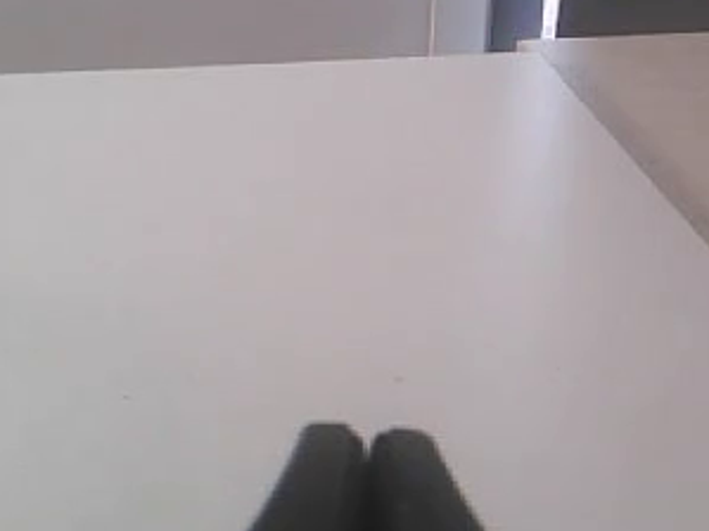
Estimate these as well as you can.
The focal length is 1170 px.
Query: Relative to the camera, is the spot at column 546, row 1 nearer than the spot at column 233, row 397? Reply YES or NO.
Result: NO.
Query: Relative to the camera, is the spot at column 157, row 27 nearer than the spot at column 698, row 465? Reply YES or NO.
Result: NO.
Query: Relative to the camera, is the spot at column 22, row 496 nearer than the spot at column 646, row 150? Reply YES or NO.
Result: YES.
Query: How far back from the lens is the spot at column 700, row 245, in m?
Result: 0.534
